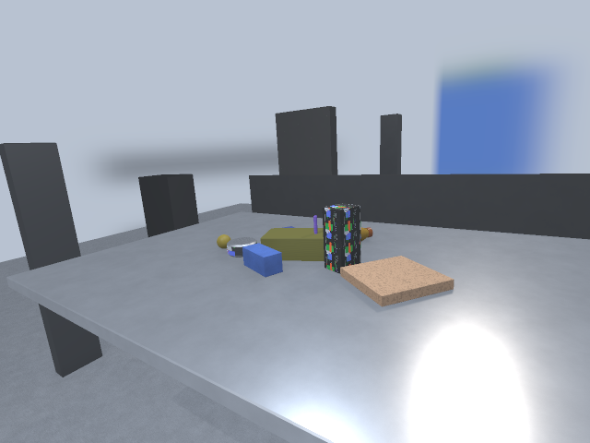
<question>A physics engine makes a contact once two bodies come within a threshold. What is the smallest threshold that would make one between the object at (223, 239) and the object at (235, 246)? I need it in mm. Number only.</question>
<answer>18</answer>
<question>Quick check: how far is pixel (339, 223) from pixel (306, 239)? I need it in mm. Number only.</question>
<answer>135</answer>
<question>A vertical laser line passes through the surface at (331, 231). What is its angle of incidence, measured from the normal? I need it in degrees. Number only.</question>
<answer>90</answer>
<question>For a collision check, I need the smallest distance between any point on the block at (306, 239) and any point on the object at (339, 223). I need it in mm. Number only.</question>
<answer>16</answer>
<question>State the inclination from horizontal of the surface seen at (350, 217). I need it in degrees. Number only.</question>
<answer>90</answer>
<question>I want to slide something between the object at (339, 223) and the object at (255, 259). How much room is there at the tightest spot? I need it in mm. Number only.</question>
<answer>99</answer>
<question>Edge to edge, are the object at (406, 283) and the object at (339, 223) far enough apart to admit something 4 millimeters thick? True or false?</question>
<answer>True.</answer>
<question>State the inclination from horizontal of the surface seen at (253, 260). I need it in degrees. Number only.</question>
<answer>90</answer>
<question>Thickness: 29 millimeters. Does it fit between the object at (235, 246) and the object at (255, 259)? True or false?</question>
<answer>True.</answer>
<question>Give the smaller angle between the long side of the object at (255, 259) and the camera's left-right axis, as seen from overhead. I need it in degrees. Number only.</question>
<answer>55</answer>
